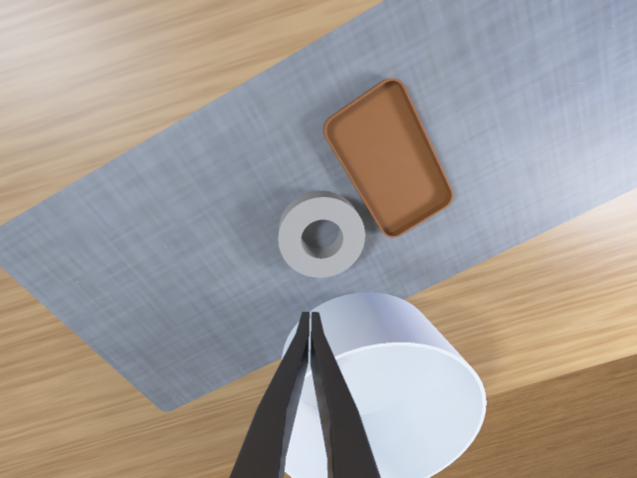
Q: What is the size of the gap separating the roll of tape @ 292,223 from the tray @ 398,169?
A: 9 mm.
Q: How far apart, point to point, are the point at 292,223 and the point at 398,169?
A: 91 mm.
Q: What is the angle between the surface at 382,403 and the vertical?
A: 89 deg.
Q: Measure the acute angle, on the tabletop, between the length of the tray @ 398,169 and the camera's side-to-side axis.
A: 57 deg.
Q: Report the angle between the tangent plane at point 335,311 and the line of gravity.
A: 7 deg.
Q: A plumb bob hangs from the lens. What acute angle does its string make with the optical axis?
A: 24 deg.
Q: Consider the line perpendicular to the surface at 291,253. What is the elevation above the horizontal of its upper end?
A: 90 deg.
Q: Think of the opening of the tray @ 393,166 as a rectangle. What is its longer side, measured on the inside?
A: 102 mm.
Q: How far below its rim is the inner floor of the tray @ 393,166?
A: 8 mm.
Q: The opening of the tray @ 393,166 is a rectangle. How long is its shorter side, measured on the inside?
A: 59 mm.
